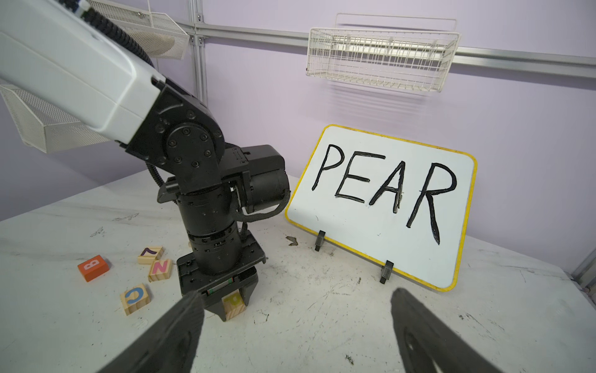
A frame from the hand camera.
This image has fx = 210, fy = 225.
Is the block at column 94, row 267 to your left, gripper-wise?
Yes.
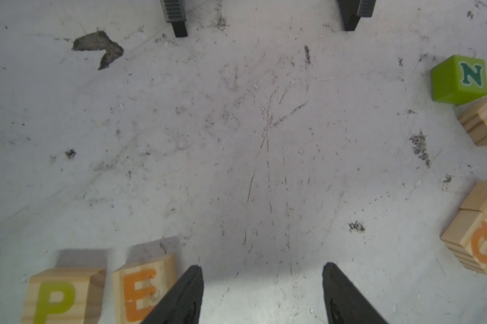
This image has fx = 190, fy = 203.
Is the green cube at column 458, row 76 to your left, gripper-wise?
No.
